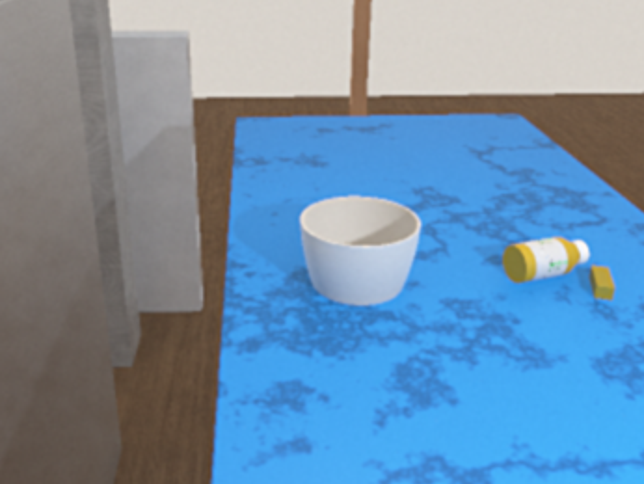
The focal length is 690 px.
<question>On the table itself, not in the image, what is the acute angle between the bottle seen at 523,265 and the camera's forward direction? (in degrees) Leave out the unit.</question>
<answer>67</answer>
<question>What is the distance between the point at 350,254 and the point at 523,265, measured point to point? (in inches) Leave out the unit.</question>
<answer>9.1</answer>
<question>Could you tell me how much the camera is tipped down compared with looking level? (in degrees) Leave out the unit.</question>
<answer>27</answer>
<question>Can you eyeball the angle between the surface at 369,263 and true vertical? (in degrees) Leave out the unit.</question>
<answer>6</answer>
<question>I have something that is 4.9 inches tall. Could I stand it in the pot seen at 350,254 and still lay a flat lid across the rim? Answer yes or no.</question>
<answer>No</answer>
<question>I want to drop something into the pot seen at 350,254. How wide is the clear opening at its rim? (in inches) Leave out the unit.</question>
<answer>5.5</answer>
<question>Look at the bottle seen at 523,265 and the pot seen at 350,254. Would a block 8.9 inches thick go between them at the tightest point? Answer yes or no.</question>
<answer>No</answer>
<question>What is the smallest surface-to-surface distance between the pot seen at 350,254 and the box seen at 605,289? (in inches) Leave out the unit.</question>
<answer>8.7</answer>
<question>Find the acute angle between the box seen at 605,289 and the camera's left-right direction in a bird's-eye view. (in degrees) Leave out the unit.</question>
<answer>77</answer>
